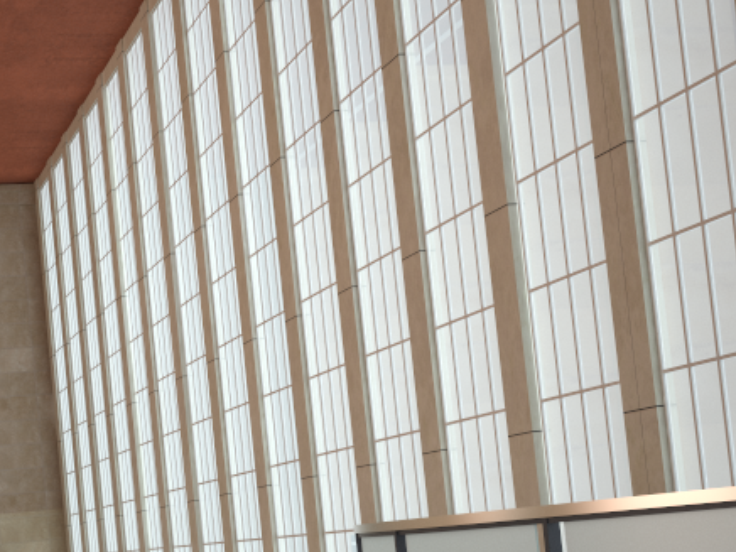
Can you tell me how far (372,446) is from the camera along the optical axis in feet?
95.5

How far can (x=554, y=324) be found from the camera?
22.6 meters

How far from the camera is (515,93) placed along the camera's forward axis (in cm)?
2360

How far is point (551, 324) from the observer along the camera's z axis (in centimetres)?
2275

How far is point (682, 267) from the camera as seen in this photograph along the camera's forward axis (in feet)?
64.5

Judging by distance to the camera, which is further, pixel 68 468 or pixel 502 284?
pixel 68 468

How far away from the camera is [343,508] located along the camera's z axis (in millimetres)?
30780

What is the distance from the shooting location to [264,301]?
3510 centimetres

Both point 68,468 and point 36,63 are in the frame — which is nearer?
point 36,63

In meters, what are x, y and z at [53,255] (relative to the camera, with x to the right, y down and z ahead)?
(-12.62, -0.88, 59.64)

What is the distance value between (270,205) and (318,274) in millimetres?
3364

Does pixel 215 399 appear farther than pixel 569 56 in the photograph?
Yes

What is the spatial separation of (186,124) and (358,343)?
12739 mm

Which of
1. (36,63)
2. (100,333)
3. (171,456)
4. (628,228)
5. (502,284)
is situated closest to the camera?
(628,228)

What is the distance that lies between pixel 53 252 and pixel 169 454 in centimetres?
1833

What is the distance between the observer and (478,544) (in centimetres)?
1094

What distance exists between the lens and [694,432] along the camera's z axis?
19456mm

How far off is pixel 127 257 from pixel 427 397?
2308cm

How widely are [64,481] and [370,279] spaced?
33.6 m

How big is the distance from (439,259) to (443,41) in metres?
3.60

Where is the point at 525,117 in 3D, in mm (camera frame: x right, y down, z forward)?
(2316, -2332, 23332)

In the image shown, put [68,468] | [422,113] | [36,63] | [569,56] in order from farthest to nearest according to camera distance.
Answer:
[68,468] → [36,63] → [422,113] → [569,56]

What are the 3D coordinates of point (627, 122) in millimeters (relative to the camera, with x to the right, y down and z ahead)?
(3349, -1967, 20606)
